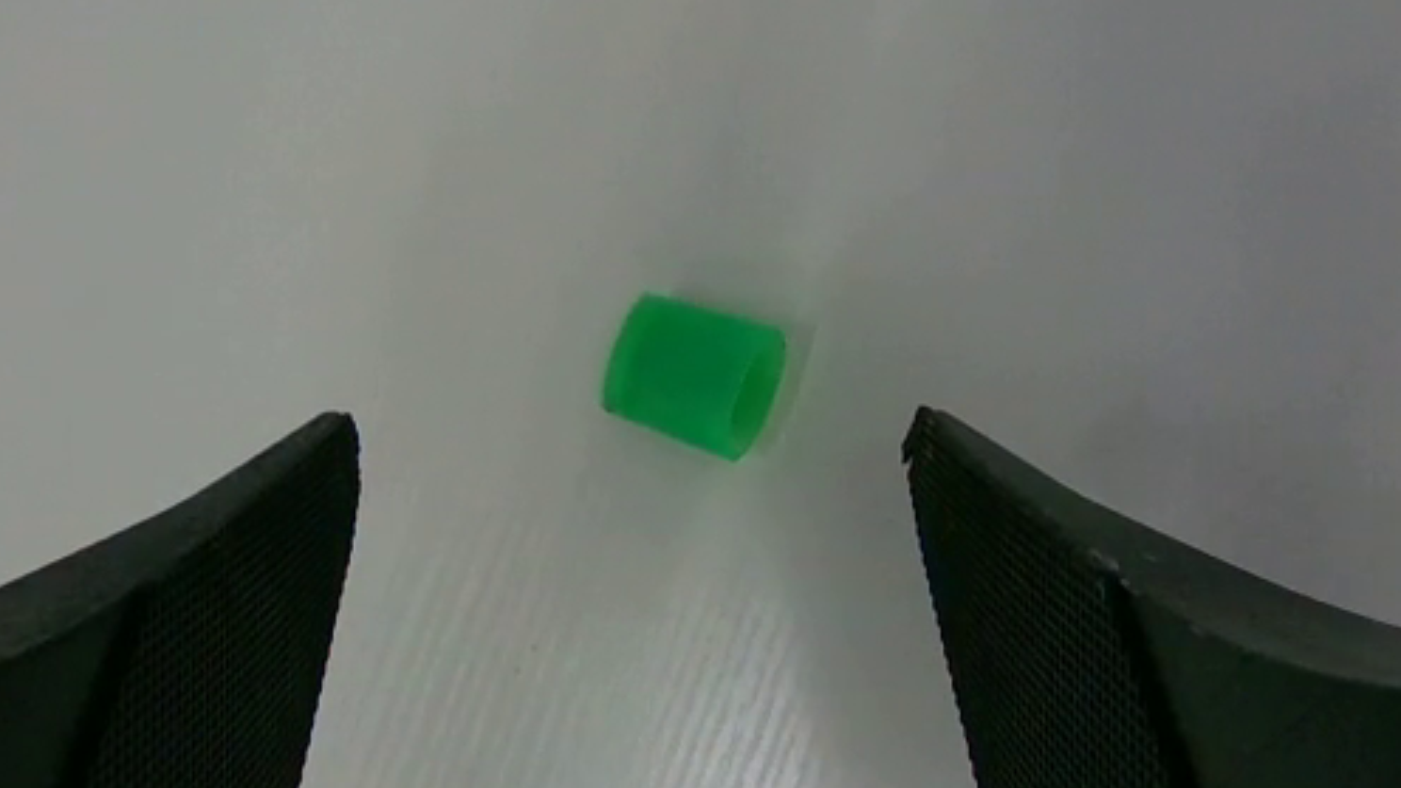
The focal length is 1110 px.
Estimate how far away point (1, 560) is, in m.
0.307
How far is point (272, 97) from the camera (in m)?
0.307
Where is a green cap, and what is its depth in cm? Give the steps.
Location: (690, 371)
Edge pixels: (616, 340), (771, 400)
Span in the image = √((771 − 616)² + (400 − 340)²) = 166 px
Physical span ≈ 3.3 cm
Distance = focal length × physical span ÷ span in the image = 1110 × 3.3 ÷ 166 = 22.1 cm
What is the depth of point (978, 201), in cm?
21.0
